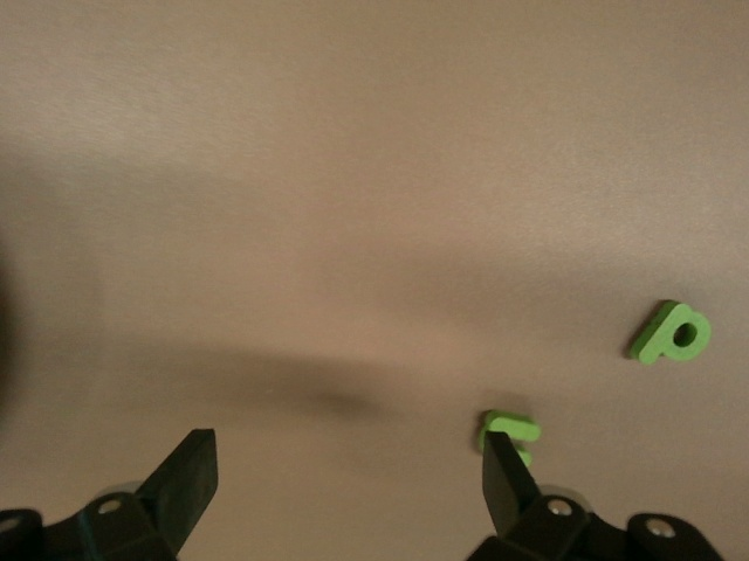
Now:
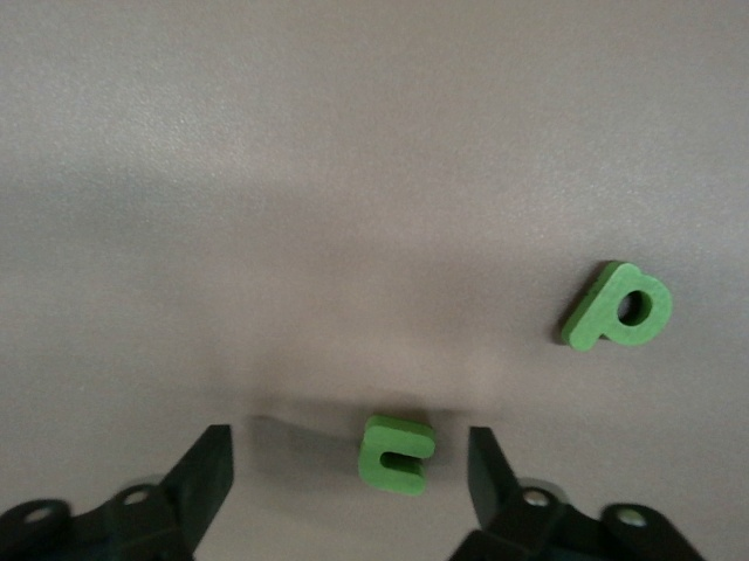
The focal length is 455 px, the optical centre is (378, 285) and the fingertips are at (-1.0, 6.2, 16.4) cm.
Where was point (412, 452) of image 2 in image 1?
[523, 436]
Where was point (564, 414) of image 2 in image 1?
[630, 408]
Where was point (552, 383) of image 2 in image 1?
[623, 386]
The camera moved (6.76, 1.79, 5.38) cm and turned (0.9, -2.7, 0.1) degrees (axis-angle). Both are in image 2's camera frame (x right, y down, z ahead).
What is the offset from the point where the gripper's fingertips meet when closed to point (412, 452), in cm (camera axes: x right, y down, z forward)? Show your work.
Match in image 1: (523, 436)
Lens distortion: small
Corrected for the turn = (523, 436) rotated by (-0.9, 2.7, -0.1) degrees = (548, 446)
Shift in x = 548 - 412 = 136 px
Pixels from centre = 548 - 378 = 170 px
Depth = (focal length · move right - pixels from centre · move ahead) / shift = (455 · 6.76 - 170 · 5.38) / 136 = (3075.8 - 914.6) / 136 = 2161.2 / 136 = 15.9 cm
Right of the camera = (x - centre x) · depth / focal length = (412 - 378) · 15.9 / 455 = 1.2 cm
Down from the camera = (y - centre y) · depth / focal length = (452 - 285) · 15.9 / 455 = 5.8 cm
From the fingertips = (right, down, depth) - fingertips = (1.2, 5.8, 15.9) - (-1.0, 6.2, 16.4) = (2.2, -0.4, -0.5) cm
Is that point where the fingertips would close? maybe
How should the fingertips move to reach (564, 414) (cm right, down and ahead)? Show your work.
Match in image 1: (630, 408)
Lens distortion: small
Corrected for the turn = (630, 408) rotated by (-0.9, 2.7, -0.1) degrees = (660, 419)
Shift in x = 660 - 564 = 96 px
Pixels from centre = 660 - 378 = 282 px
Depth = (focal length · move right - pixels from centre · move ahead) / shift = (455 · 6.76 - 282 · 5.38) / 96 = (3075.8 - 1517.16) / 96 = 1558.64 / 96 = 16.2 cm
Right of the camera = (x - centre x) · depth / focal length = (564 - 378) · 16.2 / 455 = 6.6 cm
Down from the camera = (y - centre y) · depth / focal length = (414 - 285) · 16.2 / 455 = 4.6 cm
From the fingertips = (right, down, depth) - fingertips = (6.6, 4.6, 16.2) - (-1.0, 6.2, 16.4) = (7.6, -1.6, -0.2) cm
Is that point where the fingertips would close? no
